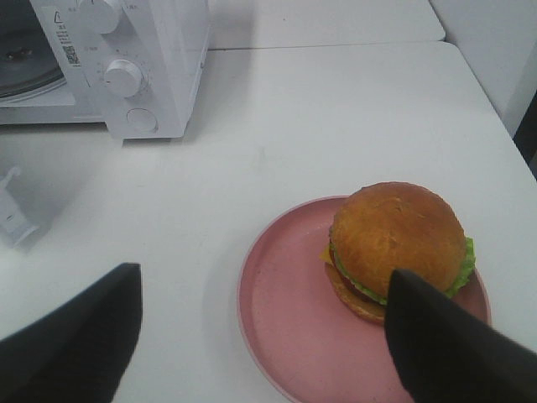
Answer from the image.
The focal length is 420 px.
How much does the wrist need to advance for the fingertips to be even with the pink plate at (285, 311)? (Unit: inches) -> 8
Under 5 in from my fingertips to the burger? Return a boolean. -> False
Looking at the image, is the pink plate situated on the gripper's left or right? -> right
